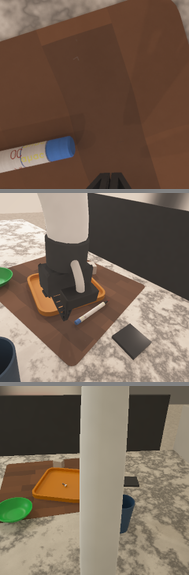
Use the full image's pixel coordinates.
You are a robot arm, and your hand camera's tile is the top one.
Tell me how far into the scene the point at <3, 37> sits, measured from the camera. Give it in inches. About 5.6 in.
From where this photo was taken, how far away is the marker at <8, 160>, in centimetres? About 14.1 cm.
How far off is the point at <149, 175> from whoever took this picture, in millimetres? About 146 mm.
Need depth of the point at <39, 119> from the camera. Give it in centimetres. About 14.7 cm.
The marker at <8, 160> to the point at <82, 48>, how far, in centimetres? About 7.6 cm.
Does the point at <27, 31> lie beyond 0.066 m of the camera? Yes.
